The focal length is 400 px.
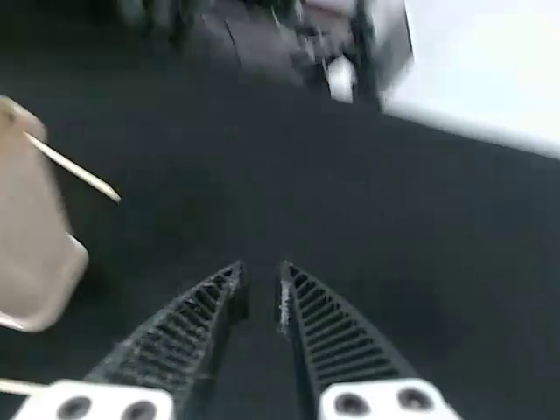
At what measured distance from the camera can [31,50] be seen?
343 mm

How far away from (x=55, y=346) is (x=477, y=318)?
1.087 feet

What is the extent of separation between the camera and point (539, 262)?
38.7 centimetres

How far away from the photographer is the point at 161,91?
35.7cm

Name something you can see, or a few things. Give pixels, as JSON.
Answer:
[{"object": "basket", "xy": [26, 236]}]

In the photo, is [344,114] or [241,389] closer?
[241,389]

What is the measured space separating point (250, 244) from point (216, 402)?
0.115m

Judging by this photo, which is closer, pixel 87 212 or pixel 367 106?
pixel 87 212

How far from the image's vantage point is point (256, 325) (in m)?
0.299

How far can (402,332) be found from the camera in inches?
12.82

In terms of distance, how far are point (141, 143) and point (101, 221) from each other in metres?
0.073

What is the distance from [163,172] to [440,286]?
25.8 centimetres

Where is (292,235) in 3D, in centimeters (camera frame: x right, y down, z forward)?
(1.5, 2.7, 33.4)

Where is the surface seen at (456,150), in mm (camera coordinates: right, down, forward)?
(189, -56, 416)

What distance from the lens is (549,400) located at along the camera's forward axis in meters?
0.333

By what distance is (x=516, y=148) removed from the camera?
439mm

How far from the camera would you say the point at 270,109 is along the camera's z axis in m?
0.379
